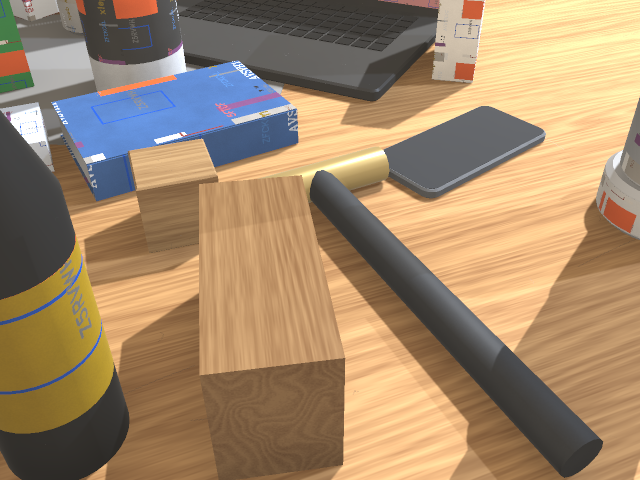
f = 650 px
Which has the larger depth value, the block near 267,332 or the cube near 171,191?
cube

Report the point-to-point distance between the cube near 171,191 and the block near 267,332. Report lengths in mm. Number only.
172

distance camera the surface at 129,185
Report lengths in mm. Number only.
494

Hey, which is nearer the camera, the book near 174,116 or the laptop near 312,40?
book

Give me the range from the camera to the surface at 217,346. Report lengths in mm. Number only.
271

